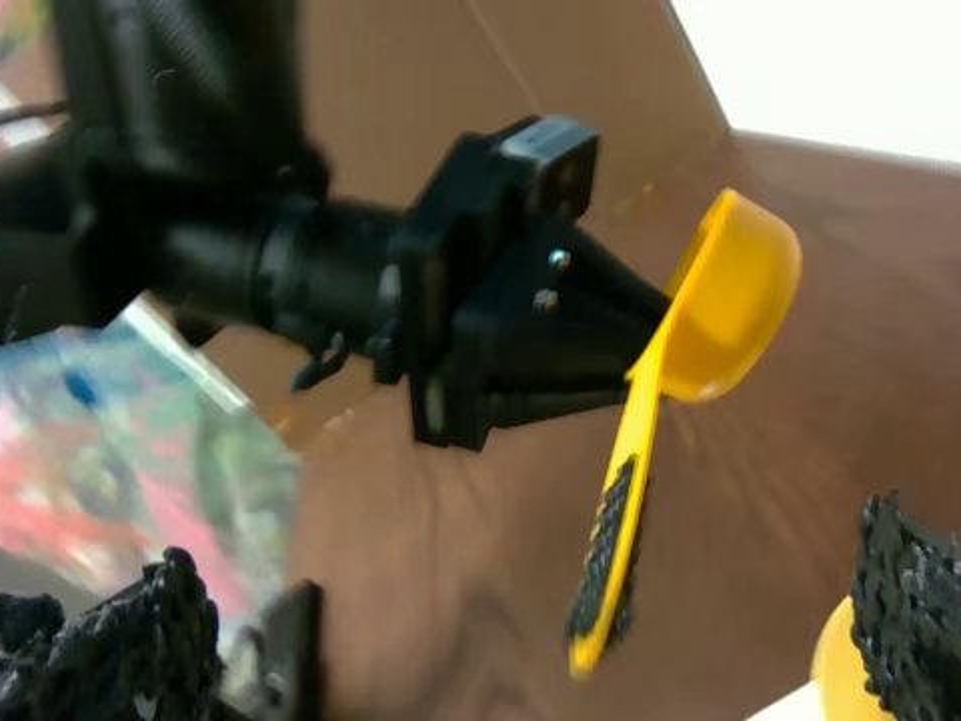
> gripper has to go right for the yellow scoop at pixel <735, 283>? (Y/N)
Y
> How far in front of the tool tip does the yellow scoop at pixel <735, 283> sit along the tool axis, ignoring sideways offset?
Roughly 3.8 inches
